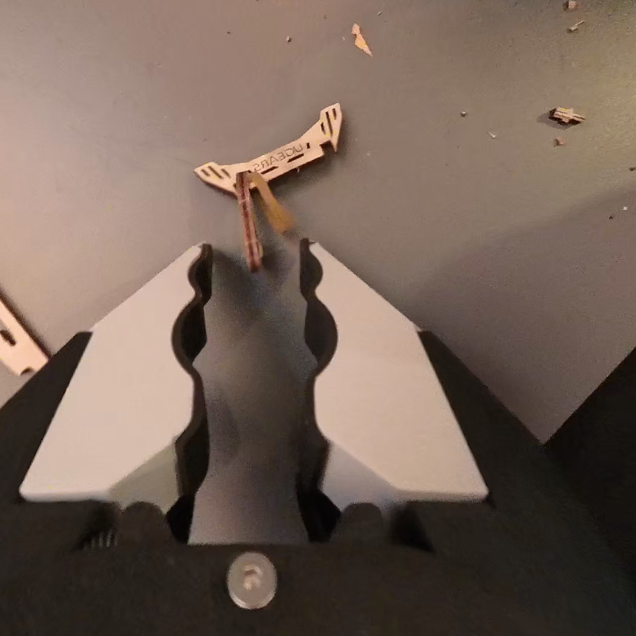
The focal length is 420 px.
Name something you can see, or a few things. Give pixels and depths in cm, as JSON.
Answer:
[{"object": "grey table", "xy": [28, 9], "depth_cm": 13.0}]

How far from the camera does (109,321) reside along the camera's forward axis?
90 millimetres

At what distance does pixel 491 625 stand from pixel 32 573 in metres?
0.053

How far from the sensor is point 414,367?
0.292 feet

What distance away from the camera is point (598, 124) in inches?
6.74

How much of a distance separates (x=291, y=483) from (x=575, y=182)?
157 millimetres

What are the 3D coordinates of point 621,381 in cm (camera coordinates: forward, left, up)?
(18.3, -11.3, -2.3)

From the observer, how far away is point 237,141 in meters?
0.149

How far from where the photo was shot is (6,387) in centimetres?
14.2

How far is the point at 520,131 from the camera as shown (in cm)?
16.6

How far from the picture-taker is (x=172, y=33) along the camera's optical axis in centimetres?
14.0

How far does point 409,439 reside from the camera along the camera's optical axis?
0.075 meters

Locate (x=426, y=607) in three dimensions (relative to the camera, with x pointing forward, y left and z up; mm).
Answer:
(52, -11, -32)
